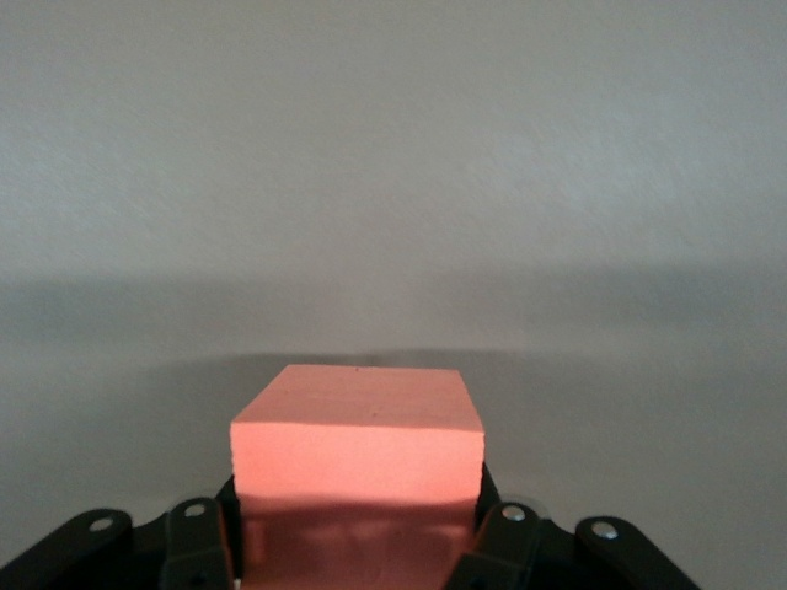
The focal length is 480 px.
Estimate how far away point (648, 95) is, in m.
0.23
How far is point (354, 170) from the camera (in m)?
0.22
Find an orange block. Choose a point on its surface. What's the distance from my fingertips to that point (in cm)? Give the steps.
Where the fingertips would meet: at (367, 480), depth ≈ 16.4 cm
Orange block: at (357, 461), depth ≈ 11.4 cm
Ahead = object depth - fingertip depth = 11.4 - 16.4 = -5.0 cm
Right of the fingertips ≈ 0.1 cm
Down from the fingertips ≈ -2.4 cm
Total distance = sqrt(ahead^2 + right^2 + down^2) = sqrt((-5.0)^2 + 0.1^2 + (-2.4)^2) = 5.5 cm
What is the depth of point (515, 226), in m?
0.23
